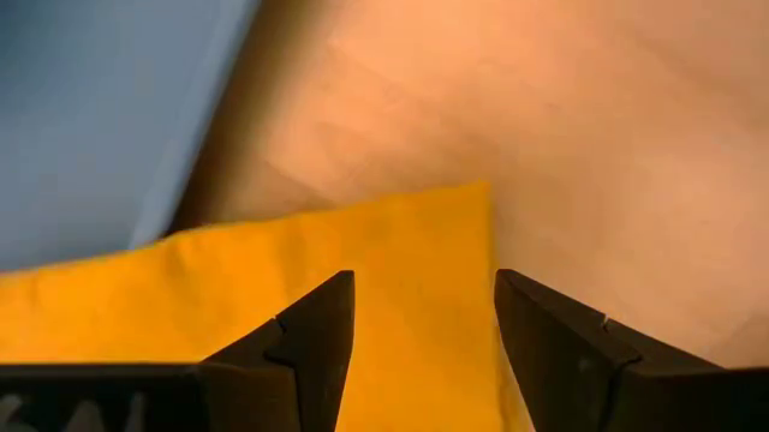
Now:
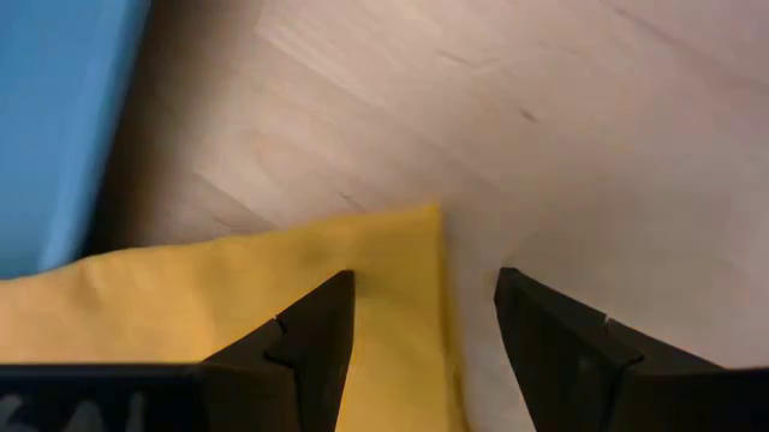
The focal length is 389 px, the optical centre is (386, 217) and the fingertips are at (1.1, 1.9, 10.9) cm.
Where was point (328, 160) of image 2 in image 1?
[385, 145]
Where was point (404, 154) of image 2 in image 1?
[450, 140]
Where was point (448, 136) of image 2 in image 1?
[487, 124]
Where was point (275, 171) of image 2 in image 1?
[337, 156]
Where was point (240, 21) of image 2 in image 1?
[316, 33]
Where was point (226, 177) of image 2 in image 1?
[293, 162]
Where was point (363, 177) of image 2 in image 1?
[416, 160]
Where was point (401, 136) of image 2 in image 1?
[448, 124]
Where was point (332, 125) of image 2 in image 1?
[388, 116]
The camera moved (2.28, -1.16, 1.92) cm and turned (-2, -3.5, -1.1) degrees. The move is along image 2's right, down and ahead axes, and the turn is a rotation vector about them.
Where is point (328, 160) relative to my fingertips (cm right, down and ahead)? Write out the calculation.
Match in image 1: (385, 145)
Lens distortion: small
Without the rotation = (385, 145) rotated by (2, 3.5, 1.1) degrees = (410, 131)
Parallax in x = 410 − 328 = 82 px
Pixels from centre = 410 − 386 = 24 px
Depth = (focal length × move right − pixels from centre × move ahead) / parallax = (389 × 2.28 − 24 × 1.92) / 82 = (886.92 − 46.08) / 82 = 840.84 / 82 = 10.3 cm
Right of the camera = (x − centre x) × depth / focal length = (328 − 386) × 10.3 / 389 = -1.5 cm
Down from the camera = (y − centre y) × depth / focal length = (160 − 217) × 10.3 / 389 = -1.5 cm
Offset = (right, down, depth) − fingertips = (-1.5, -1.5, 10.3) − (1.1, 1.9, 10.9) = (-2.6, -3.4, -0.6) cm
Would closing now pinch that exact spot? no
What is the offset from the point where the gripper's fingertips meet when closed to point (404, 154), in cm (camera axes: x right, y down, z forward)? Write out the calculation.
Match in image 1: (450, 140)
Lens distortion: small
Without the rotation = (450, 140) rotated by (2, 3.5, 1.1) degrees = (477, 126)
Parallax in x = 477 − 404 = 73 px
Pixels from centre = 477 − 386 = 91 px
Depth = (focal length × move right − pixels from centre × move ahead) / parallax = (389 × 2.28 − 91 × 1.92) / 73 = (886.92 − 174.72) / 73 = 712.2 / 73 = 9.8 cm
Right of the camera = (x − centre x) × depth / focal length = (404 − 386) × 9.8 / 389 = 0.5 cm
Down from the camera = (y − centre y) × depth / focal length = (154 − 217) × 9.8 / 389 = -1.6 cm
Offset = (right, down, depth) − fingertips = (0.5, -1.6, 9.8) − (1.1, 1.9, 10.9) = (-0.6, -3.5, -1.1) cm
Would closing now pinch that exact spot? no
